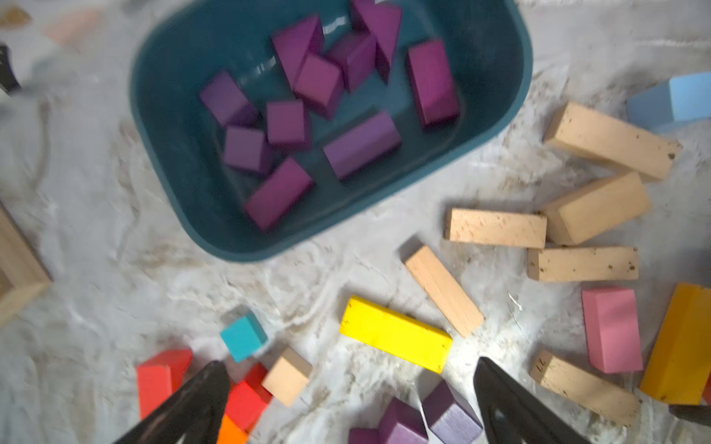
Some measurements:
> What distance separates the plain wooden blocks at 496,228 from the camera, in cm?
20.6 cm
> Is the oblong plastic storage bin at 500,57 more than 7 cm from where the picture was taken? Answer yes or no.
yes
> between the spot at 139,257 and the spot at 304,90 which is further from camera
the spot at 139,257
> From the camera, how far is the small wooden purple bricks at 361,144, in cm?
20.4 cm
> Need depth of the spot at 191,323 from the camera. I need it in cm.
23.5 cm
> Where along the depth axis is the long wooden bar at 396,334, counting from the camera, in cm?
21.0 cm
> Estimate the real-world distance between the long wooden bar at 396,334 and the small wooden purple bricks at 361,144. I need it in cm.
15.0 cm
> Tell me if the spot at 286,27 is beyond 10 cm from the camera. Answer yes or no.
yes
